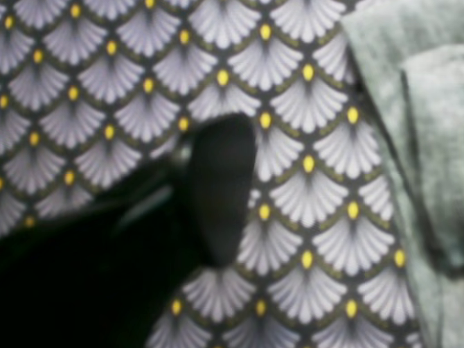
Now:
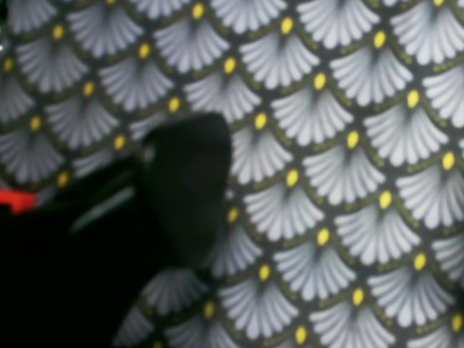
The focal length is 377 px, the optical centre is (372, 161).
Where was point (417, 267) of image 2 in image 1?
[259, 313]
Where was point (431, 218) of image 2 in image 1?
[261, 266]
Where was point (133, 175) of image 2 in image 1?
on the gripper
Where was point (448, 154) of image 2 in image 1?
[262, 207]
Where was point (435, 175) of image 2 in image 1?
[256, 228]
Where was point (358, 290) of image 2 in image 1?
out of view
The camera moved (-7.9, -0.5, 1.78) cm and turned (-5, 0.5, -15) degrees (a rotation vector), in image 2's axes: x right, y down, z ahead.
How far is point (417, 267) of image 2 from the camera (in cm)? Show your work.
In image 1: (259, 313)
Lens distortion: small
Corrected for the turn = (259, 313) rotated by (5, -0.5, 15) degrees = (228, 243)
Disparity in x = 228 − 417 = -189 px
Pixels from centre = 228 − 372 = -144 px
Depth = (focal length × move right − pixels from centre × move ahead) / disparity = (377 × (-7.9) − (-144) × 1.78) / (-189) = (-2978.3 − (-256.32)) / (-189) = -2721.98 / (-189) = 14.4 cm
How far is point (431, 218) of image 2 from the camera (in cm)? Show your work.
In image 1: (261, 266)
Lens distortion: small
Corrected for the turn = (261, 266) rotated by (5, -0.5, 15) degrees = (240, 200)
Disparity in x = 240 − 431 = -191 px
Pixels from centre = 240 − 372 = -132 px
Depth = (focal length × move right − pixels from centre × move ahead) / disparity = (377 × (-7.9) − (-132) × 1.78) / (-191) = (-2978.3 − (-234.96)) / (-191) = -2743.34 / (-191) = 14.4 cm
